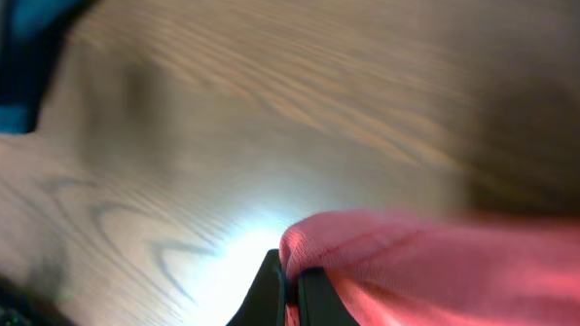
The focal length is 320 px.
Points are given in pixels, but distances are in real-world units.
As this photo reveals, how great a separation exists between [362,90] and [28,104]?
0.48 meters

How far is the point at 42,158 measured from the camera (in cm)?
47.4

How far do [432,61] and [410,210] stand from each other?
0.16 metres

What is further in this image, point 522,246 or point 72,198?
point 72,198

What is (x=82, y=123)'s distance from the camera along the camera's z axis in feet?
1.50

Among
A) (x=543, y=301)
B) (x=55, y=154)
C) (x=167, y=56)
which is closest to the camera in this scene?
(x=543, y=301)

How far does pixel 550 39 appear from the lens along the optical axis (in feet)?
1.01

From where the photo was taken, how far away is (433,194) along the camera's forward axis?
0.33 m

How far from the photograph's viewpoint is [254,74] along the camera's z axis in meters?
0.39

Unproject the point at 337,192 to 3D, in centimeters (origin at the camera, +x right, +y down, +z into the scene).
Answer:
(5.3, 3.3, 35.5)

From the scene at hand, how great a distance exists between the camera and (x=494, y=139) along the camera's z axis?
0.32m

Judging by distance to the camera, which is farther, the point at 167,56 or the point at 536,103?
the point at 167,56

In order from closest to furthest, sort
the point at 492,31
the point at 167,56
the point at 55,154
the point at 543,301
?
1. the point at 543,301
2. the point at 492,31
3. the point at 167,56
4. the point at 55,154

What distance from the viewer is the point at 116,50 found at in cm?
45.0

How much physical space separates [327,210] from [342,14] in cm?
22.9

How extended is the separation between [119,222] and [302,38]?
1.127 feet

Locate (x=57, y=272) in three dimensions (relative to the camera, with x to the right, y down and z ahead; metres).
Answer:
(-0.334, 0.158, 0.452)

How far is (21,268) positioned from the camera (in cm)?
47.1

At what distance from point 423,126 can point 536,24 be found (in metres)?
0.15

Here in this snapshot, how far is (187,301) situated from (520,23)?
19.18 inches

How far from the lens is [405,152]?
13.33 inches

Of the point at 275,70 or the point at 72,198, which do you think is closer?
the point at 275,70

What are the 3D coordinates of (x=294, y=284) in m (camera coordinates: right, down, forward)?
(0.001, 0.028, 0.072)
